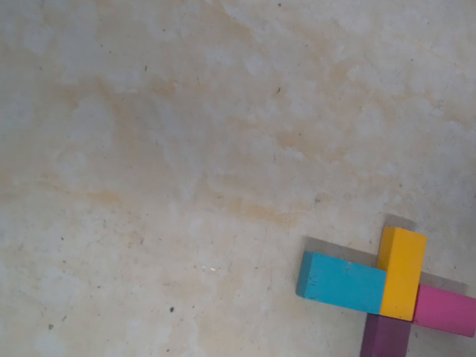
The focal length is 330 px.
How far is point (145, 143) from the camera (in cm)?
20.2
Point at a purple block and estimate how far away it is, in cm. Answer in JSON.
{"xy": [386, 335], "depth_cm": 23.4}
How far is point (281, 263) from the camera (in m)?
0.226
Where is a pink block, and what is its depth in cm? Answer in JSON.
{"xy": [445, 310], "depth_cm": 24.7}
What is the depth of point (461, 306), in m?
0.251
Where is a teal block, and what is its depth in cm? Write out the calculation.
Location: (337, 282)
Edge pixels: (299, 273), (383, 292)
Apparent size = √((383 - 299)² + (292 - 273)²) = 86 px
True size ≈ 6.2 cm
Depth = focal length × true size / apparent size = 330 × 6.2 / 86 = 23.8 cm
